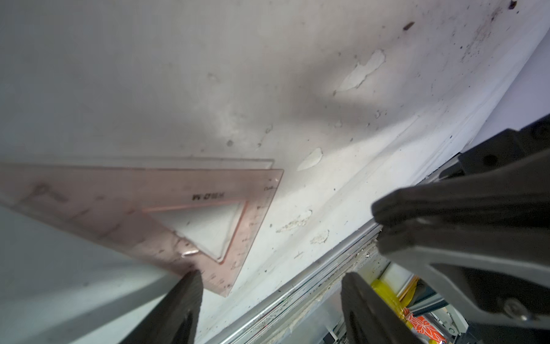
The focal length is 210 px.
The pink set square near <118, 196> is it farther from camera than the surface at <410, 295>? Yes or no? no
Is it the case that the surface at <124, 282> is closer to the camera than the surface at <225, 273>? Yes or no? yes
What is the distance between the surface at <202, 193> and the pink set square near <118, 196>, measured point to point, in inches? roughly 1.0 inches
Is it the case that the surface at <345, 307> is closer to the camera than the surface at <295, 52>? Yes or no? no
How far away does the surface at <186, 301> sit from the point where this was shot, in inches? roughly 3.2 inches
